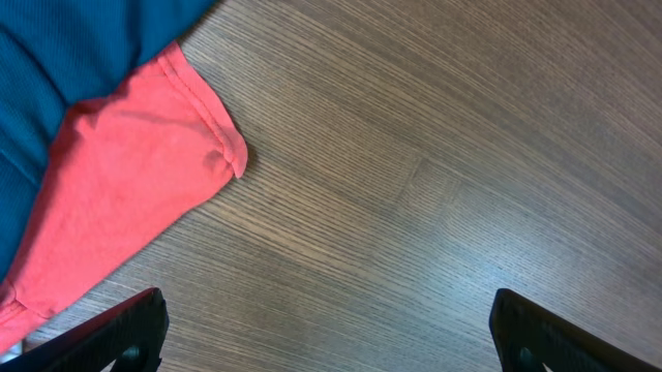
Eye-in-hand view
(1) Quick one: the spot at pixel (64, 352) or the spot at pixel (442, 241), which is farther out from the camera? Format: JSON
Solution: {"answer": "spot at pixel (442, 241)"}
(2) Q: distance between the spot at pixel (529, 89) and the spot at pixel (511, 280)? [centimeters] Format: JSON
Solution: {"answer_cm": 14.7}
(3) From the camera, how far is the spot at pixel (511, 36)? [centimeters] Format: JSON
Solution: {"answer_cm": 24.2}
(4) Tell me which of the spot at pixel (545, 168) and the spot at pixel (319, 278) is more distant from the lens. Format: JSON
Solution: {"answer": "spot at pixel (545, 168)"}
